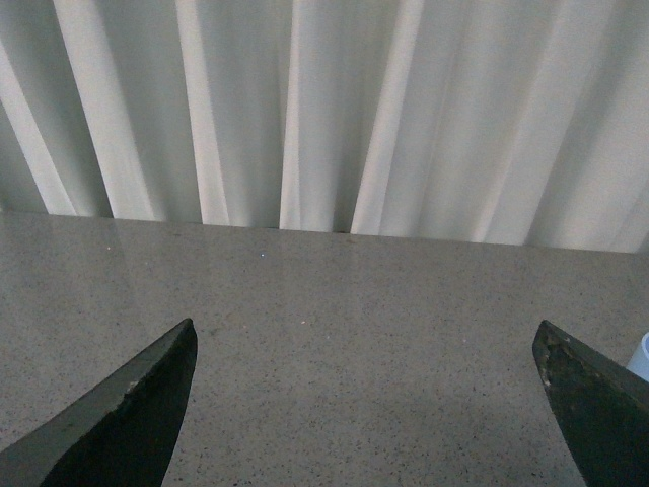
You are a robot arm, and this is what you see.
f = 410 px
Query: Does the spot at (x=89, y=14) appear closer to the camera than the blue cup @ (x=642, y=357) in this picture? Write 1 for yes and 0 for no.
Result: 0
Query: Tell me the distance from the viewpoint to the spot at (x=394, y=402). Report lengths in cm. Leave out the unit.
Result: 39.9
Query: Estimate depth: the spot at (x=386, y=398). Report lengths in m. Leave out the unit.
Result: 0.403
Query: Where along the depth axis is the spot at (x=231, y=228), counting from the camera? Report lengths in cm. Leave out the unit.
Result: 68.9
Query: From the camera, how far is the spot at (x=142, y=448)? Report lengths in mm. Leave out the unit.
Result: 75
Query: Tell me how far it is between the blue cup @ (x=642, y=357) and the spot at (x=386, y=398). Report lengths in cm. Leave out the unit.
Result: 22.2
